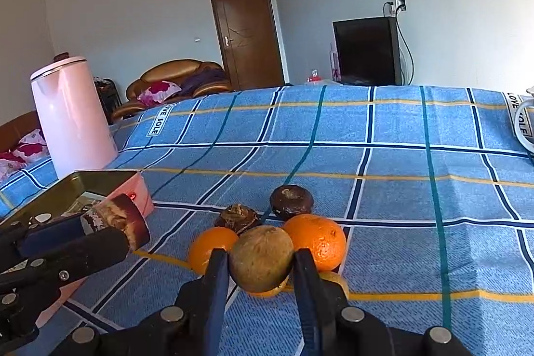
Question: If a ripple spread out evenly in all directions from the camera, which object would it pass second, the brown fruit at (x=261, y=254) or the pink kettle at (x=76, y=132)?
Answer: The pink kettle

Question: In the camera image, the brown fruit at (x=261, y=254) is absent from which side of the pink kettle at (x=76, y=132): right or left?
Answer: Left

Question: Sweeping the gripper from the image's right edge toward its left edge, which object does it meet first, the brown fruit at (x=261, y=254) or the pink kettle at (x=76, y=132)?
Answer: The brown fruit

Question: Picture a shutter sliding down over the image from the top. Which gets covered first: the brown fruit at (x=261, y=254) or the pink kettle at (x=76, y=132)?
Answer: The pink kettle

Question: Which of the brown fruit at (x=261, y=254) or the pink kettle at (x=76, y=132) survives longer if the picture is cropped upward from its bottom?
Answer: The pink kettle

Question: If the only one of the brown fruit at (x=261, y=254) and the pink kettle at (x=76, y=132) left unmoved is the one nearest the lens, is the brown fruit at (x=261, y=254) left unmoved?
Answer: Yes

